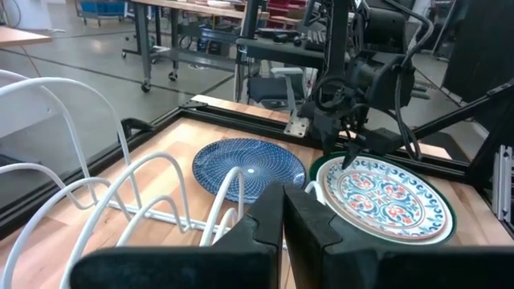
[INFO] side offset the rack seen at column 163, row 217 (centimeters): left: 15
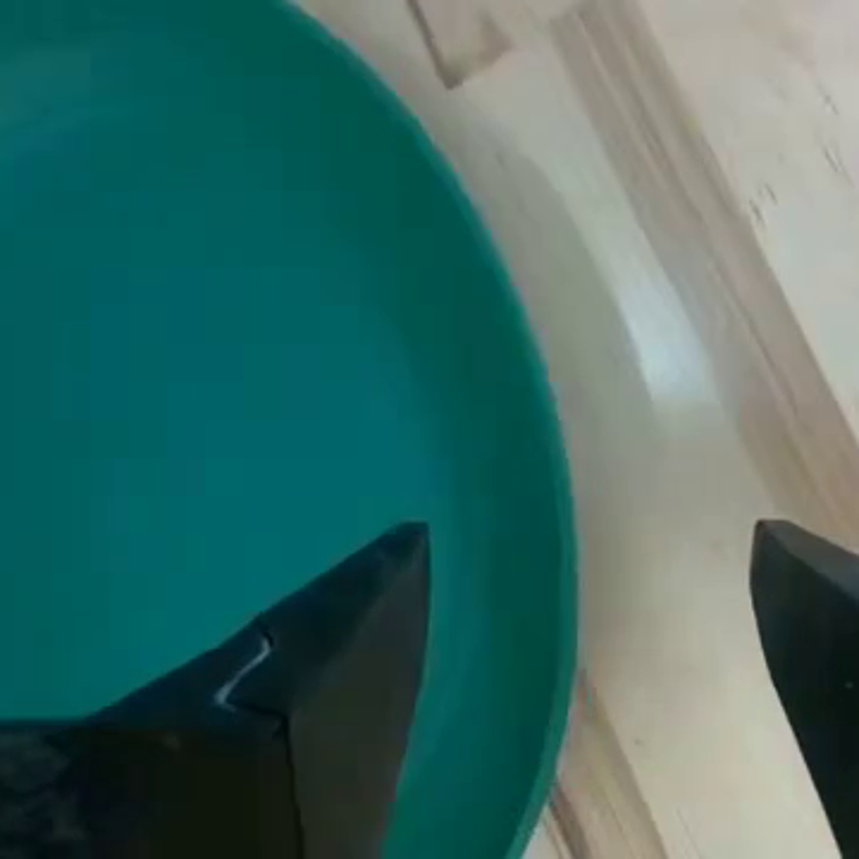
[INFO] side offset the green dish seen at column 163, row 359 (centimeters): left: 10
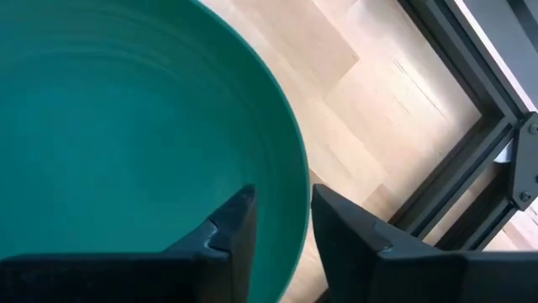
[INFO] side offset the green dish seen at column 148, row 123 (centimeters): left: 9
